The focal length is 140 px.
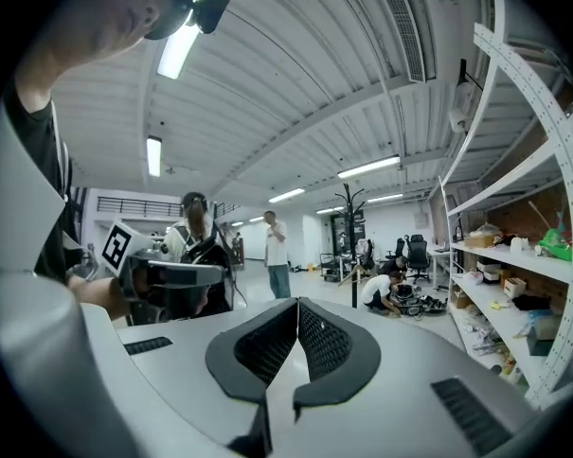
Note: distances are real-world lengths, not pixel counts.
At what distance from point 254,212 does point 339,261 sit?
3.622m

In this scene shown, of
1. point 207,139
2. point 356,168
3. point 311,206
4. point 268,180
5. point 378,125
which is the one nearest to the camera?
point 378,125

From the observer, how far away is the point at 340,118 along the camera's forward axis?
1661 mm

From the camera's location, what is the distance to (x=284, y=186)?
165.47 inches

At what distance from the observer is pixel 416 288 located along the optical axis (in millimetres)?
2188

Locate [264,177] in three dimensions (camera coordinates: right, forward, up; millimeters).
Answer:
(-564, 3530, 1320)

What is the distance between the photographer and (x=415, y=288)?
86.24 inches

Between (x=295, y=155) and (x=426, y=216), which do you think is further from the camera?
(x=426, y=216)

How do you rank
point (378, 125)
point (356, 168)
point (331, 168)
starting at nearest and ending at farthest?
point (378, 125), point (356, 168), point (331, 168)

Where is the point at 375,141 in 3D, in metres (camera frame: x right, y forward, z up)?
(1.575, 2.050, 1.580)

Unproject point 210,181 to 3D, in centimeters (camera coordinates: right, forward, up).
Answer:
(-205.8, 354.5, 128.6)

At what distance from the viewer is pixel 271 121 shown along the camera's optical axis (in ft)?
5.797

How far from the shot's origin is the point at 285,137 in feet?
6.373

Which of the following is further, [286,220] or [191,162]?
[286,220]

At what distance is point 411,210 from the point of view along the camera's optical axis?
170.87 inches

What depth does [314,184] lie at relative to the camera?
4011mm

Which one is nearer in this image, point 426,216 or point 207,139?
point 207,139

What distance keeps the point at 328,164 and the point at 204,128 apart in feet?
8.212

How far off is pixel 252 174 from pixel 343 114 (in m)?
2.442

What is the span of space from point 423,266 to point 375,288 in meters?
1.983

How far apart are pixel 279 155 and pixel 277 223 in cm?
136.3

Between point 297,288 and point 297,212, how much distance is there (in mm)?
2934

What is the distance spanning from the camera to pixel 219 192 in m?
3.859
